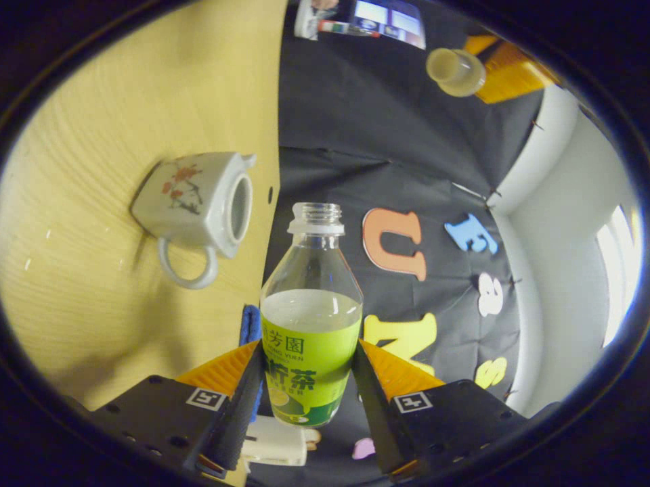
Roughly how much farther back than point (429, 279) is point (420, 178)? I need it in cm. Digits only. 34.0
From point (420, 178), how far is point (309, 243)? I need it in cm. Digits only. 130.2
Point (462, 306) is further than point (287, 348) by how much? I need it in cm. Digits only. 72.1
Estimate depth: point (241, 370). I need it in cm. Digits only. 9.0
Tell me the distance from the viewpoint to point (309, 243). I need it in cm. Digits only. 12.2
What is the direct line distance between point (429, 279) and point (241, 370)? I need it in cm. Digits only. 91.0
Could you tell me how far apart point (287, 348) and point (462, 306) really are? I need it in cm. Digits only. 101.0
